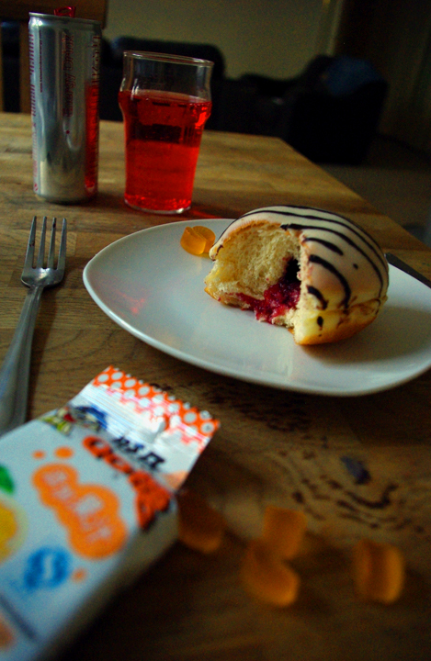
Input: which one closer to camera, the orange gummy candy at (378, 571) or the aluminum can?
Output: The orange gummy candy
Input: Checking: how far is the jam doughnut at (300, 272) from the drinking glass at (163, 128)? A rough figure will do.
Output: 7 inches
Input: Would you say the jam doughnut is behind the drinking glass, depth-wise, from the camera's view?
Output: No
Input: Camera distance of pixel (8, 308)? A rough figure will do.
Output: 12 inches
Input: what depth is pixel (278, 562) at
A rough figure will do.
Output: 8 inches
